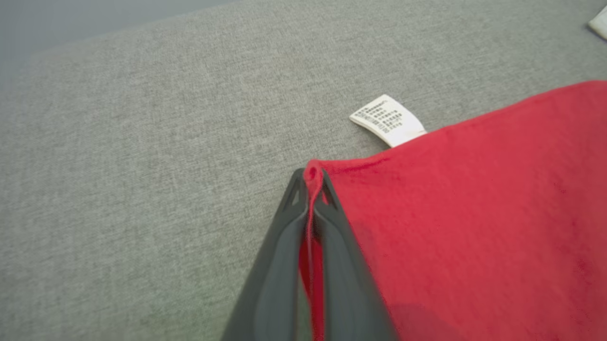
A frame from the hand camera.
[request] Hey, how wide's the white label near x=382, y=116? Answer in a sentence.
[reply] From the image, the width of the white label near x=382, y=116 is estimated at 3.0 centimeters.
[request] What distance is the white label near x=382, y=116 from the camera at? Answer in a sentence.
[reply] The white label near x=382, y=116 lies at roughly 11.6 centimeters from the camera.
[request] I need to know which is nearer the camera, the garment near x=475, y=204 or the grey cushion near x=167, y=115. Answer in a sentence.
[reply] Of the garment near x=475, y=204 and the grey cushion near x=167, y=115, the one in front from the camera's view is the garment.
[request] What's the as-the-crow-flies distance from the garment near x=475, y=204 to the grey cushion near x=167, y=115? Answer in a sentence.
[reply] The vector from the garment near x=475, y=204 to the grey cushion near x=167, y=115 has a length of 15.6 centimeters.
